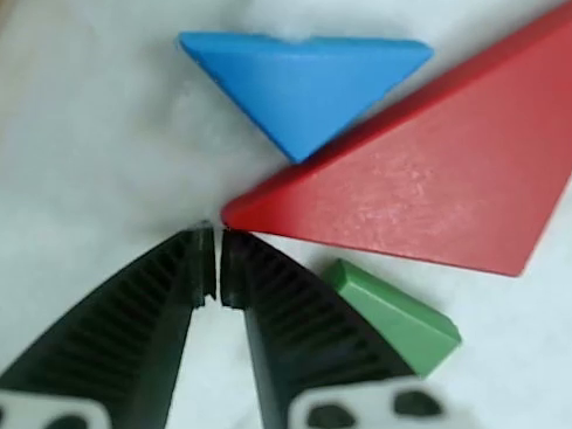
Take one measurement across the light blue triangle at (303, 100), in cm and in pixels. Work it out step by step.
Real span ~ 2.4 cm
Edge pixels: (301, 162), (306, 40)
Span in the image = sqrt((306 - 301)**2 + (162 - 40)**2) = 122 px
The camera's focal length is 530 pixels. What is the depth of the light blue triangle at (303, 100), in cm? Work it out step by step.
Depth = focal length * real span / span in the image = 530 * 2.4 / 122 = 10.4 cm
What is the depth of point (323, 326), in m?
0.09
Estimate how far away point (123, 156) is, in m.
0.12
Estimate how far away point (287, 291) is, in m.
0.10
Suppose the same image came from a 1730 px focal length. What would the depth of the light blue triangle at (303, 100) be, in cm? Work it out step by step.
Depth = focal length * real span / span in the image = 1730 * 2.4 / 122 = 34.0 cm
